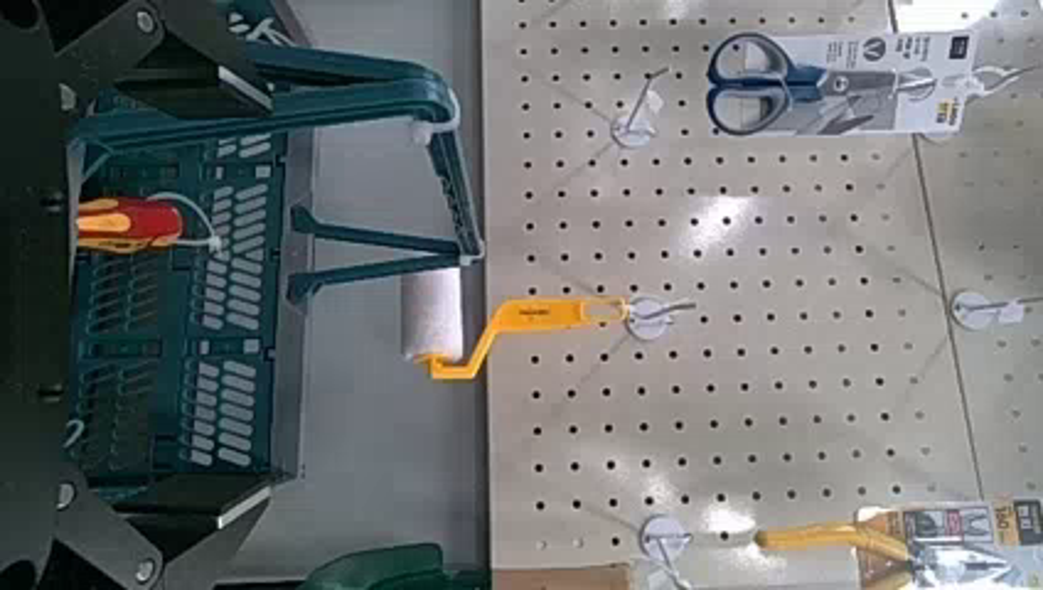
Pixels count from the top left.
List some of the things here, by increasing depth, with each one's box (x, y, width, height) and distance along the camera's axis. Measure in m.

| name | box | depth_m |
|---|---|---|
| yellow pliers | [755, 521, 261, 69] | 0.336 |
| yellow paint roller | [401, 268, 229, 113] | 0.355 |
| blue scissors | [708, 32, 200, 103] | 0.400 |
| white pegboard hook | [942, 64, 101, 37] | 0.408 |
| white pegboard hook | [640, 514, 54, 76] | 0.416 |
| beige pegboard | [485, 0, 494, 585] | 0.445 |
| white pegboard hook | [627, 295, 69, 47] | 0.450 |
| white pegboard hook | [950, 290, 93, 42] | 0.456 |
| beige pegboard | [898, 0, 145, 497] | 0.481 |
| white pegboard hook | [610, 66, 62, 84] | 0.485 |

